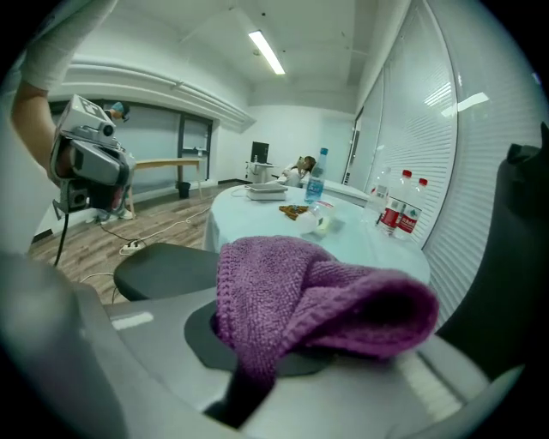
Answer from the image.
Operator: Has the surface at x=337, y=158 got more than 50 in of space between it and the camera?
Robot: yes
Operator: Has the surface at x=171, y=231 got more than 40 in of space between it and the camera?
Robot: yes
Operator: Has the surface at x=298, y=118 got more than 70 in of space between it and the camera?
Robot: yes
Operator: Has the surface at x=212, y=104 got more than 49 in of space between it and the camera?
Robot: yes
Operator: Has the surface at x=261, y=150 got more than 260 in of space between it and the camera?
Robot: no
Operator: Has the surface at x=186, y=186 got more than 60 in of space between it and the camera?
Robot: yes
